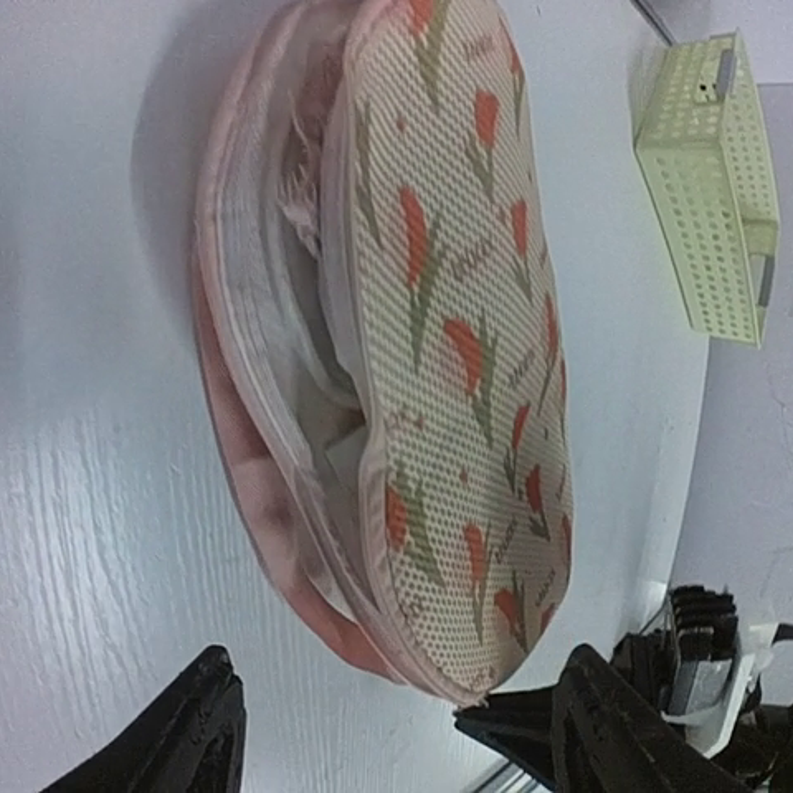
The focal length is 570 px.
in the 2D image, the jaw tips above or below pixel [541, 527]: below
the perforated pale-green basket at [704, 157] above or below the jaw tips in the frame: above
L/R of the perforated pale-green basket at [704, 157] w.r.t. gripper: right
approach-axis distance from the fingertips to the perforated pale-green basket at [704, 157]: 14.1 in
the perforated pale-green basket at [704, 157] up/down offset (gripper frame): up: 3.5 in
